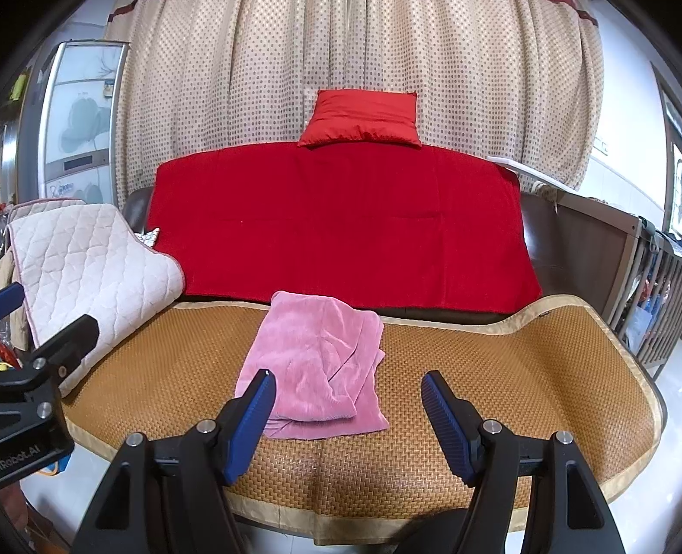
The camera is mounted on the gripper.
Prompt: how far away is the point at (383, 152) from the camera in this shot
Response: 94.6 cm

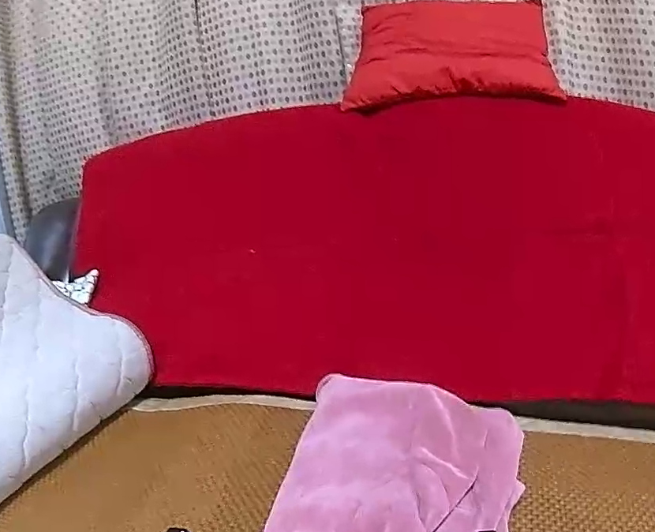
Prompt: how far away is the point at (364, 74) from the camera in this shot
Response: 102.7 cm

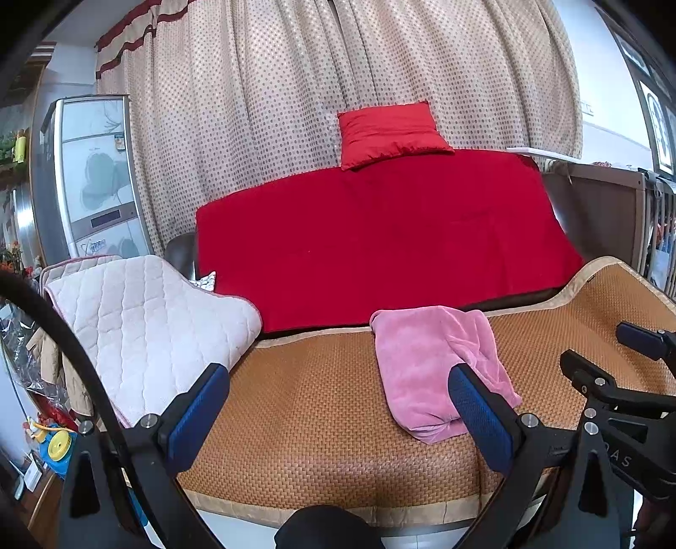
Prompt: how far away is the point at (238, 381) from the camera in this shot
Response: 65.1 cm

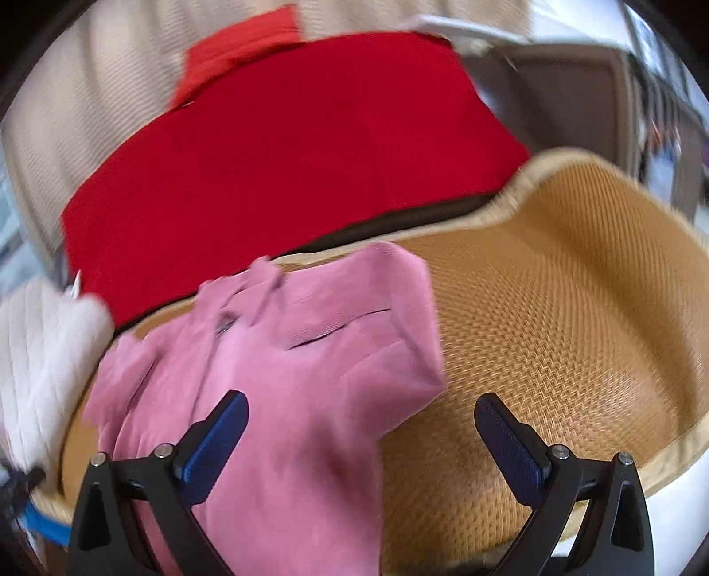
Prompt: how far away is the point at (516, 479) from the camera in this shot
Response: 6.7 cm

